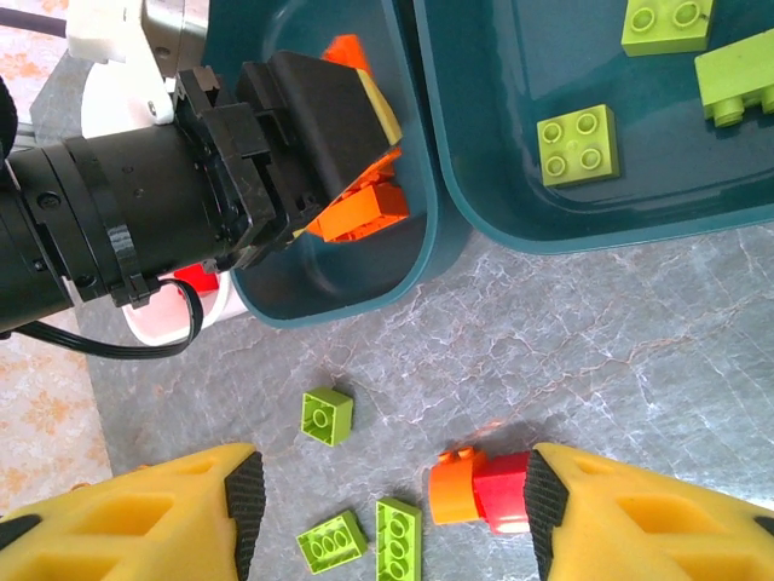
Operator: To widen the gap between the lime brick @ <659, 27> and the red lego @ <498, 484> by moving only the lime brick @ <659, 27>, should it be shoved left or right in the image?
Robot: right
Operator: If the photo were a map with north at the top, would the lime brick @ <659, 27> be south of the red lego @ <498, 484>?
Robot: no
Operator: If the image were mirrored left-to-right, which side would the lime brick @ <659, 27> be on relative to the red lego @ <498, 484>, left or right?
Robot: left
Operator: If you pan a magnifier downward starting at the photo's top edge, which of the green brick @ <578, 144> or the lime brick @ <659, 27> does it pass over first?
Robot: the lime brick
